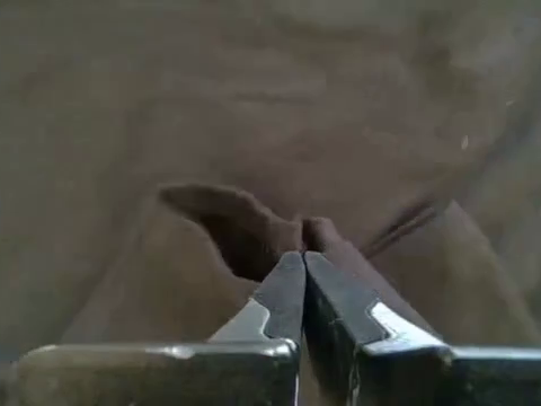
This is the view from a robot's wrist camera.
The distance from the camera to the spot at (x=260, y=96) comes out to 12 centimetres.
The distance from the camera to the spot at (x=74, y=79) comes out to 11 centimetres.
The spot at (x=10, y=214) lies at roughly 12 centimetres from the camera.
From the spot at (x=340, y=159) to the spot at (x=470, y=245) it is 5 centimetres.
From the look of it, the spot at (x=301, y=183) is 13 centimetres from the camera.
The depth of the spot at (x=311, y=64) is 12 centimetres.
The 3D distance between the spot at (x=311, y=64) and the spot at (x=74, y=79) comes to 8 centimetres.
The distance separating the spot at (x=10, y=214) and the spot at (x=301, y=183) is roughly 10 centimetres.
